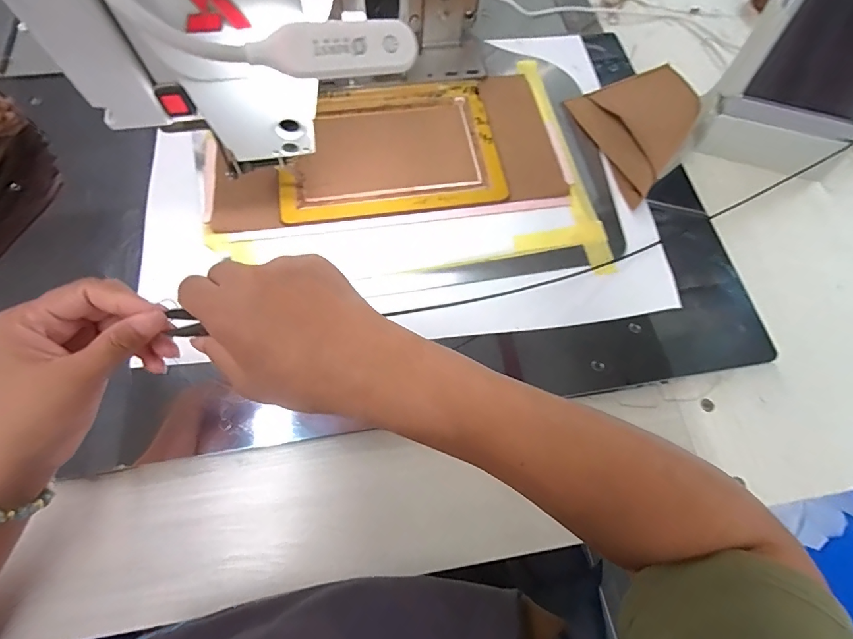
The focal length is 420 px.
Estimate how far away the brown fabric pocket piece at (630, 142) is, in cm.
47.9
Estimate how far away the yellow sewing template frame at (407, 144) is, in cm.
45.2
